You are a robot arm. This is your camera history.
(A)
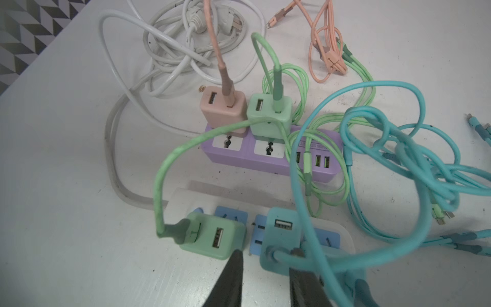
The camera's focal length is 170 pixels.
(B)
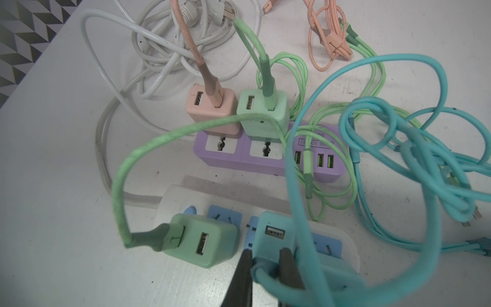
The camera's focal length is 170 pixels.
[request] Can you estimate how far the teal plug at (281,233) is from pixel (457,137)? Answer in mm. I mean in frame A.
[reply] 248 mm
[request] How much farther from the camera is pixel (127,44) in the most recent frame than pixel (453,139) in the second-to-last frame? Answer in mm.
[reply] 96 mm
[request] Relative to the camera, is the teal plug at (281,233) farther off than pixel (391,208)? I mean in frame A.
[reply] no
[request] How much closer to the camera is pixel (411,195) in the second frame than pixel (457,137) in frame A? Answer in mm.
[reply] 36 mm
